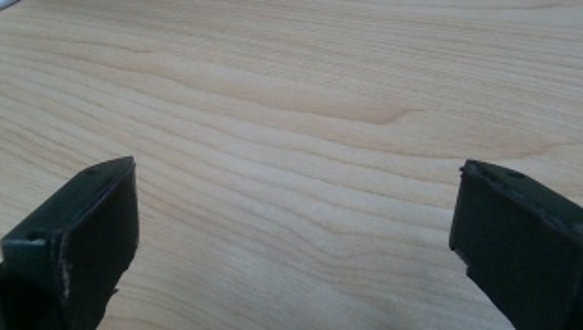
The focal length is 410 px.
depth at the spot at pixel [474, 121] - 17 cm
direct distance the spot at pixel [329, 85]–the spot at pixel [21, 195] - 14 cm
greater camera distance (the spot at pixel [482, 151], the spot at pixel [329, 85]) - the spot at pixel [329, 85]
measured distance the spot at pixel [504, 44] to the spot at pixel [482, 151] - 7 cm
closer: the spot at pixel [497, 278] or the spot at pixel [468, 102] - the spot at pixel [497, 278]
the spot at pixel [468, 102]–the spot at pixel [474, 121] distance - 1 cm
